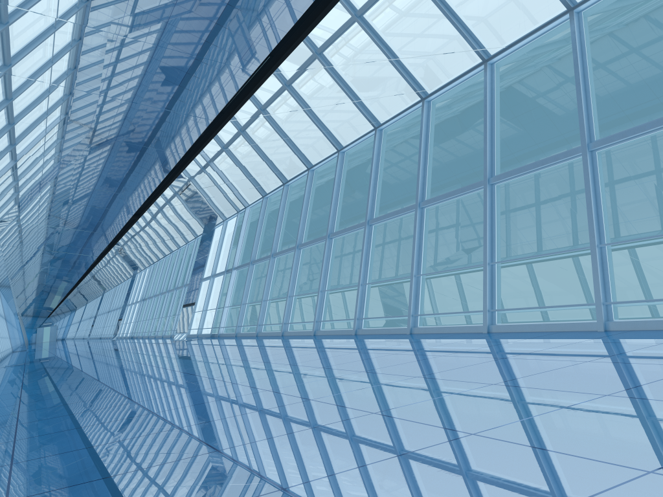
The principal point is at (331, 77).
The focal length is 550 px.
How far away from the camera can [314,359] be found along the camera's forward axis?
7299 mm

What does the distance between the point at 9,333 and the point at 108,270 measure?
47.5 ft

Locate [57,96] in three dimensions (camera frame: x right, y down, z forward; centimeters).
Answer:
(-412, 28, 824)

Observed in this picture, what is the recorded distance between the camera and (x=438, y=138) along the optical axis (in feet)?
157

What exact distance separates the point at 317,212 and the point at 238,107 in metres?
30.8

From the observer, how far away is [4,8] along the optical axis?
6.13 metres

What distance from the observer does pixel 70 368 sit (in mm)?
11943

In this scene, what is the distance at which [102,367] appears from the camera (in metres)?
10.9

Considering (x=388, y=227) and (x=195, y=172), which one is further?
(x=388, y=227)

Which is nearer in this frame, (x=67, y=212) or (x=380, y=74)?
(x=380, y=74)

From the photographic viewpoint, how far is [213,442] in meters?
3.25

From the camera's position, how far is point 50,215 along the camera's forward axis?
52.6 ft

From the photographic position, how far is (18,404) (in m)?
6.47

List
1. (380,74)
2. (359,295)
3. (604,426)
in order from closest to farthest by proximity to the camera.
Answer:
(604,426), (380,74), (359,295)

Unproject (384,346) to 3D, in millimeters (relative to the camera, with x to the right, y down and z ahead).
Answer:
(758, 3863, 7876)

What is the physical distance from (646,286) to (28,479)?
186 ft

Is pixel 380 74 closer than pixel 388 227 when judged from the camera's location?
Yes

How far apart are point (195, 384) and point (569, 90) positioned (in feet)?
180

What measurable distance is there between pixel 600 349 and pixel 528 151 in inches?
1933

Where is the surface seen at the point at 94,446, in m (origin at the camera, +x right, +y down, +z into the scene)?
(-1.54, 2.40, 3.56)

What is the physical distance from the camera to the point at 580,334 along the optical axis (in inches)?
247

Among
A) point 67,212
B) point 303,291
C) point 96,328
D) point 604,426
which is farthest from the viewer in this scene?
point 96,328

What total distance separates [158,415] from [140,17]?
388 centimetres
